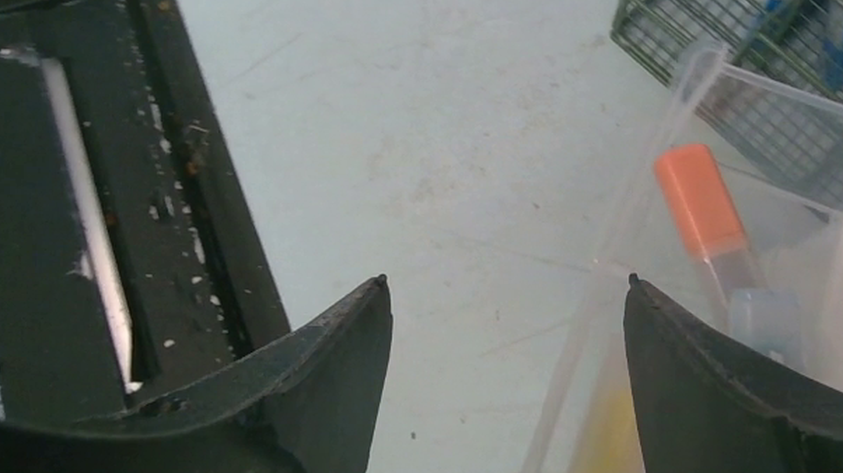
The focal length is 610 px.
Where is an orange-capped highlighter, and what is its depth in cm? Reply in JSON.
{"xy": [688, 172], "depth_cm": 23.4}
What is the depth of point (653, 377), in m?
0.120
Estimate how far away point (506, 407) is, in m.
0.350
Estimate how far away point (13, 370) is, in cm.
33.0
